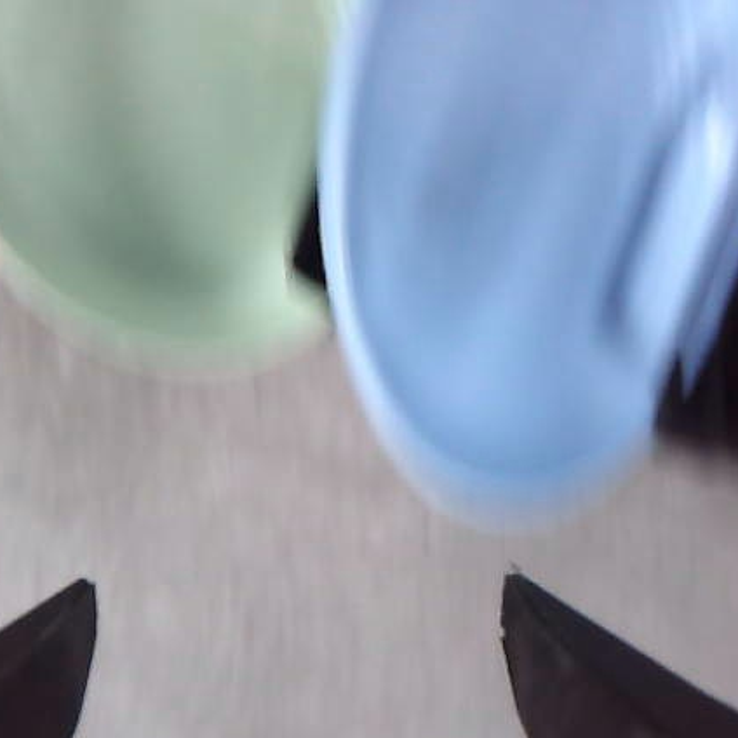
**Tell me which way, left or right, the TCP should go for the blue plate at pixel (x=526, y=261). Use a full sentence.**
Aligning the TCP with the blue plate at pixel (x=526, y=261) requires a shift to the right.

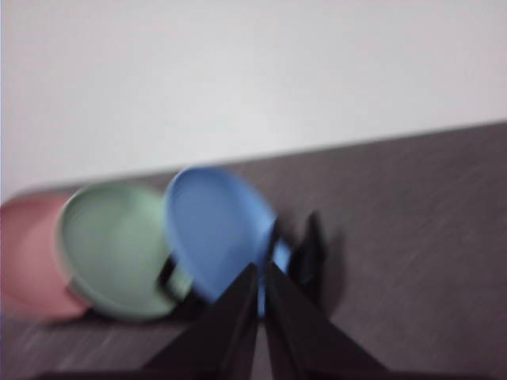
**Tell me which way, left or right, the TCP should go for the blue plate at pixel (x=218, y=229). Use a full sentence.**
Aligning the TCP with the blue plate at pixel (x=218, y=229) requires a shift to the left.

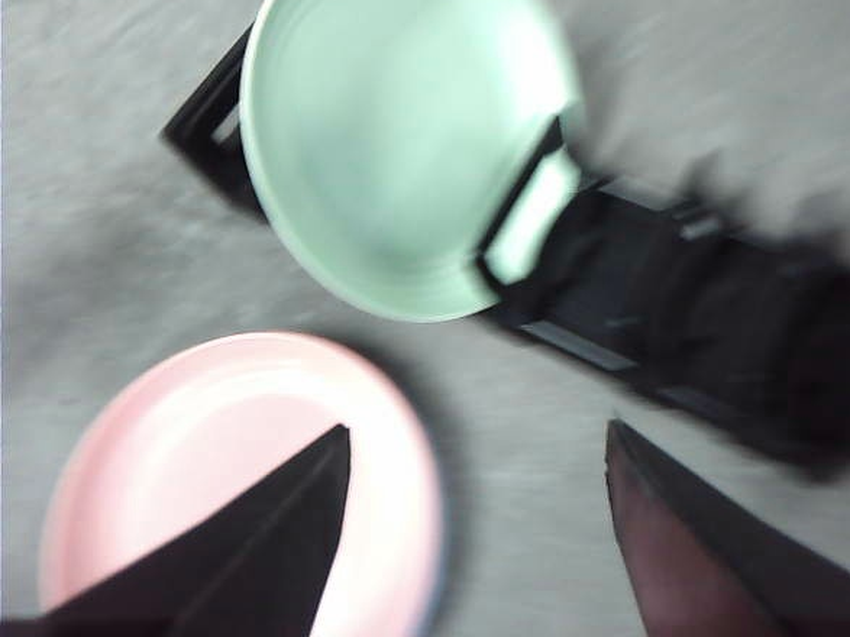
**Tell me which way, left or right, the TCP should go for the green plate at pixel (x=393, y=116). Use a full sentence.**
Aligning the TCP with the green plate at pixel (x=393, y=116) requires a shift to the left.

